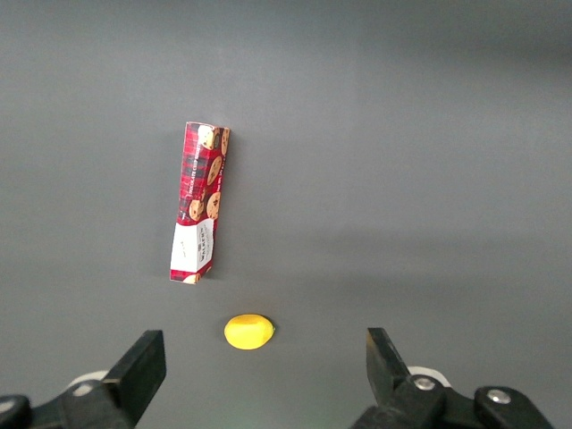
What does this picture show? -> It shows a long red and white box with cookies pictured on it and a small yellow object like a lemon on a grey surface, with two black gripper fingers reaching in from the bottom.
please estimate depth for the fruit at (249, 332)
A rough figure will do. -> 57 cm.
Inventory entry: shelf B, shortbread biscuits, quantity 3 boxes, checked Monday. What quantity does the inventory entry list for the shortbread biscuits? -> The entry lists 3 boxes.
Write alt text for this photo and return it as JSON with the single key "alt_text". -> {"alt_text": "A red plaid cookie box and a yellow lemon-like object on a plain grey surface, with black gripper parts at the bottom corners."}
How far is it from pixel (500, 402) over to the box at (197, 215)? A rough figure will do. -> 45 cm.
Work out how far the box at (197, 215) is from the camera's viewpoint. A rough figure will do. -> 50 cm.
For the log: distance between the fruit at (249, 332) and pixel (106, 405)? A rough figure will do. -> 50 cm.
